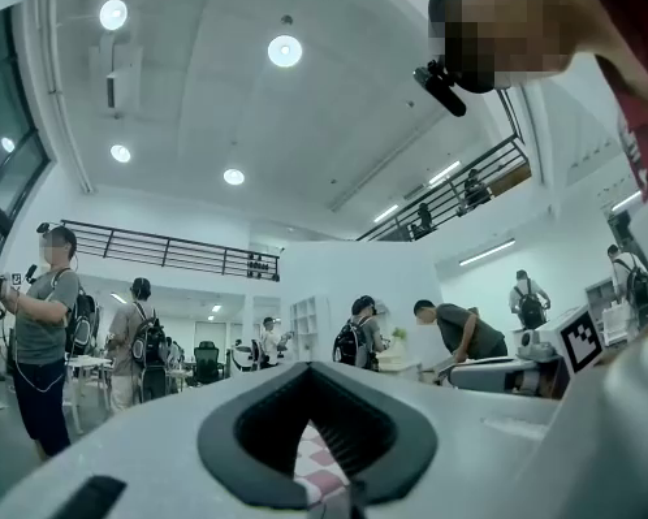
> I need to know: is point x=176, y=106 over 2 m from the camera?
Yes.
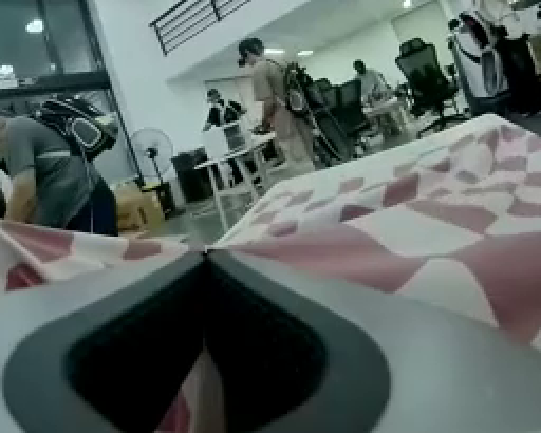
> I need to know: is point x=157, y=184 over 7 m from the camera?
No.
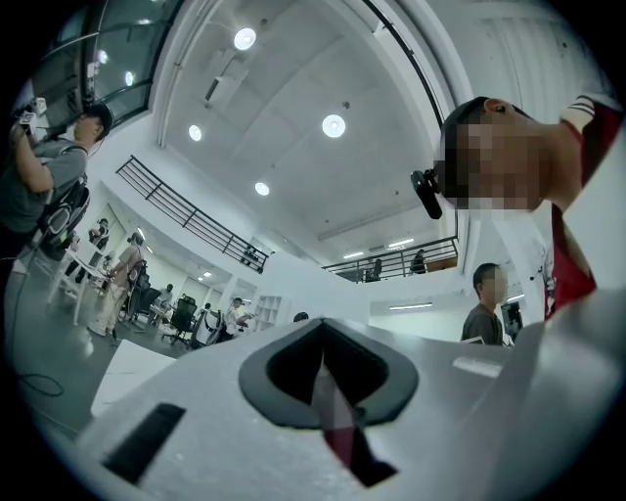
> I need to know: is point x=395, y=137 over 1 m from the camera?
Yes.
